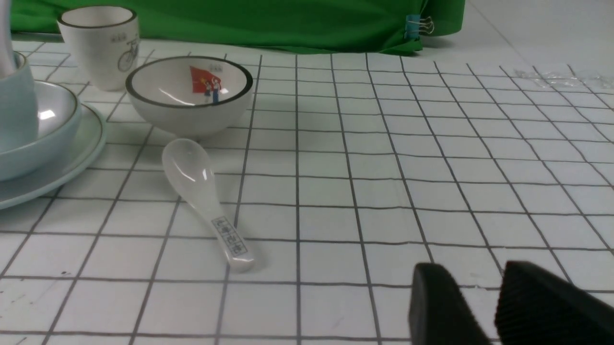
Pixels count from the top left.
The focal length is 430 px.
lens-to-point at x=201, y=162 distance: 36.0 cm
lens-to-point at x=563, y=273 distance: 31.6 cm
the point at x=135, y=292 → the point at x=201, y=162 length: 12.5 cm
